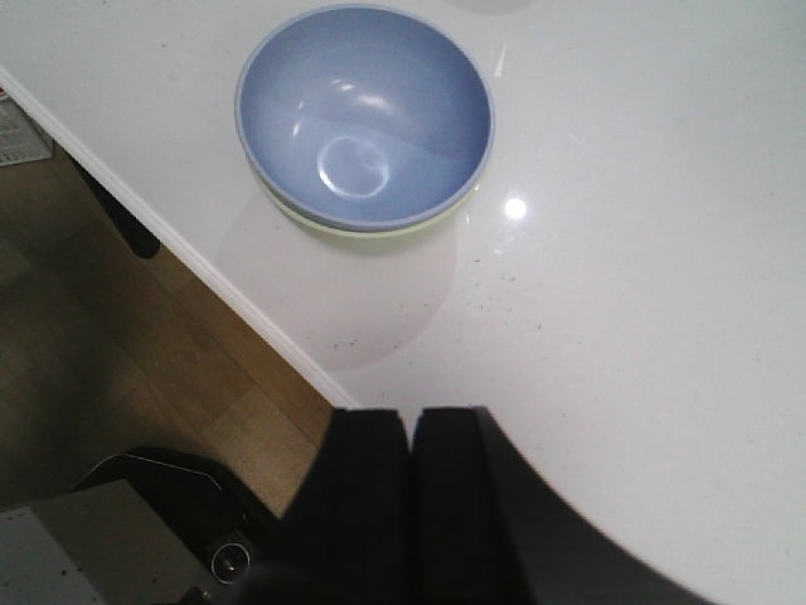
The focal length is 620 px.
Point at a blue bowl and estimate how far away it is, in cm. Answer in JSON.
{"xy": [365, 112], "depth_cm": 37.9}
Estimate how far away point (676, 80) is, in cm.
43.1
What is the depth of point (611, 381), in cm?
34.1
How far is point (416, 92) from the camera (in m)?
0.370
